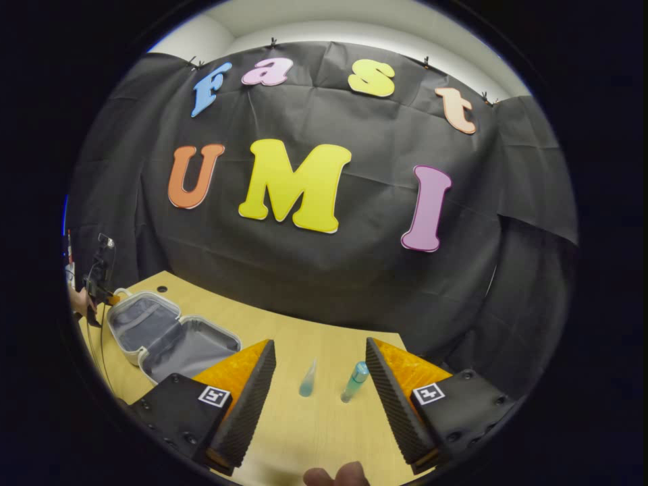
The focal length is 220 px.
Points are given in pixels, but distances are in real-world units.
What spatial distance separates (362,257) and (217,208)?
23.57 inches

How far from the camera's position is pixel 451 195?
0.71m

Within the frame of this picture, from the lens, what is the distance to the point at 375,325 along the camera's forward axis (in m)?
0.83

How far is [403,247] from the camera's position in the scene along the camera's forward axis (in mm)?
754

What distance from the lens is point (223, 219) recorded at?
2.638 feet

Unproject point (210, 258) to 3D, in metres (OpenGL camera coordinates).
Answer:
(-0.473, -0.062, -0.845)

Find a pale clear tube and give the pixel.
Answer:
[307,378]

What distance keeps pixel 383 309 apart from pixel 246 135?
943 millimetres

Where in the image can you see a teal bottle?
(355,381)

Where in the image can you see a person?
[341,478]

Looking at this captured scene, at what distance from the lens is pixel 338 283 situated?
0.80 m

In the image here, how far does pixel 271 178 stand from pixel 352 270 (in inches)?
18.49

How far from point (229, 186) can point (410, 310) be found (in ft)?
2.96

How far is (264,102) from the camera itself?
0.68 metres

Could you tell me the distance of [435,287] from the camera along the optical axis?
30.60 inches

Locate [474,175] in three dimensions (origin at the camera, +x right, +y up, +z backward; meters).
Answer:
(0.579, 0.314, -0.682)

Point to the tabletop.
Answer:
(306, 431)

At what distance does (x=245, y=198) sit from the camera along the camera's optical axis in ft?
2.56
